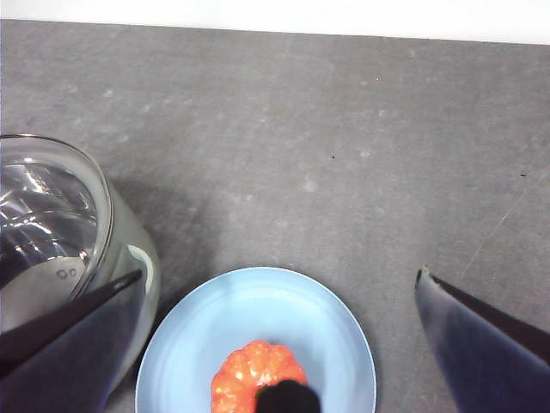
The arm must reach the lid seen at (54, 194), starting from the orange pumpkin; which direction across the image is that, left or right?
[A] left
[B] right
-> [A] left
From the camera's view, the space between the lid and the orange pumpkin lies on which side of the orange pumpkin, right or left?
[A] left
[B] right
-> [A] left
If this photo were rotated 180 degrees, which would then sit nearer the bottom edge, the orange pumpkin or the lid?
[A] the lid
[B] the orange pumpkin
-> [A] the lid
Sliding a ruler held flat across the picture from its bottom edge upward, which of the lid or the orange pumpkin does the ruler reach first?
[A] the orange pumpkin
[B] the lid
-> [A] the orange pumpkin
